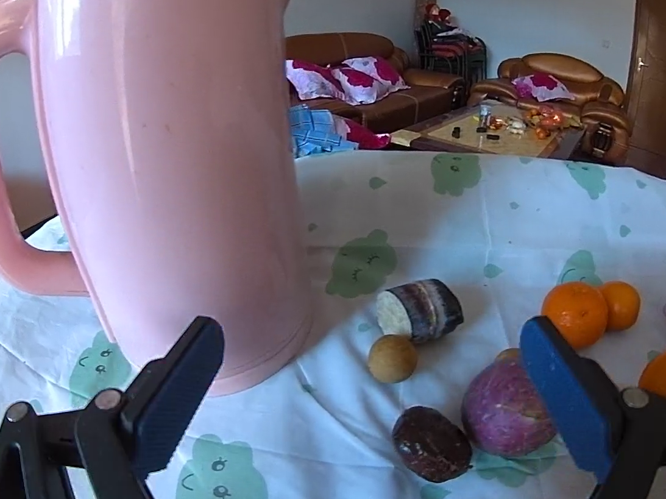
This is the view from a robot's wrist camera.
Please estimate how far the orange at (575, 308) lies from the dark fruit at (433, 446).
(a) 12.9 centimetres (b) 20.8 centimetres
a

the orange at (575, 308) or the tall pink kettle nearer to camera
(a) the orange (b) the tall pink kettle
b

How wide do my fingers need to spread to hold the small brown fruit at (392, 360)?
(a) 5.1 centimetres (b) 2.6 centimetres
b

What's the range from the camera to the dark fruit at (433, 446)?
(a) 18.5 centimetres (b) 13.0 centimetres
b

